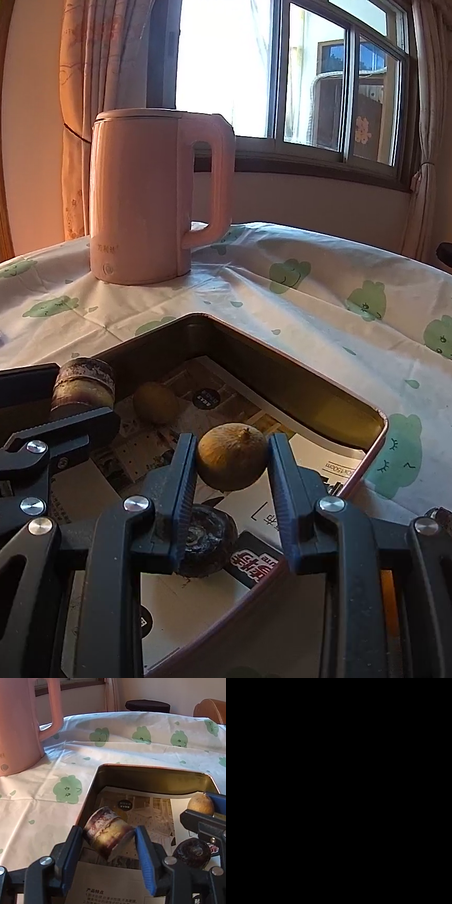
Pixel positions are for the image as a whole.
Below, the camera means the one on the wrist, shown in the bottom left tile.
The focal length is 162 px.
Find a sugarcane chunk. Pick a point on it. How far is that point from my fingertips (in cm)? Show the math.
Where the fingertips would meet: at (107, 831), depth ≈ 13.1 cm
Sugarcane chunk: at (106, 835), depth ≈ 10.6 cm
Forward = object depth − fingertip depth = 10.6 − 13.1 = -2.5 cm
Right of the fingertips ≈ -0.1 cm
Down from the fingertips ≈ -0.3 cm
Straight-line distance = √(forward² + right² + down²) = √((-2.5)² + (-0.1)² + (-0.3)²) = 2.5 cm
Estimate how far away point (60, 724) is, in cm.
30.7
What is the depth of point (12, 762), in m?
0.27
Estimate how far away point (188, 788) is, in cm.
20.3
